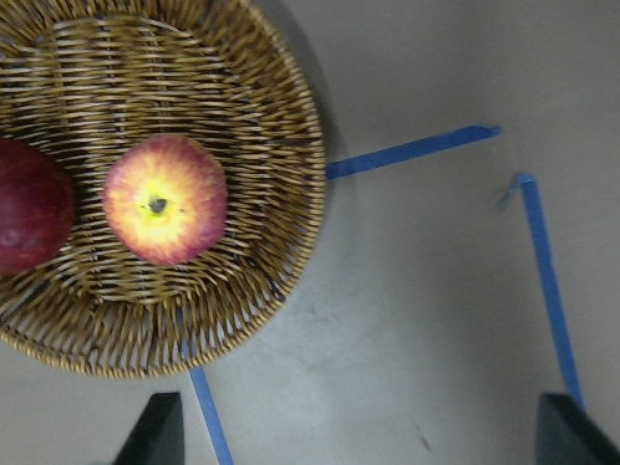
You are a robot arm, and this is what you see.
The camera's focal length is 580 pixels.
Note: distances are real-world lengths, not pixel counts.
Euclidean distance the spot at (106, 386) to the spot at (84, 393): 1.8cm
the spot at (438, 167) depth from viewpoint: 35.9cm
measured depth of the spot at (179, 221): 30.5cm
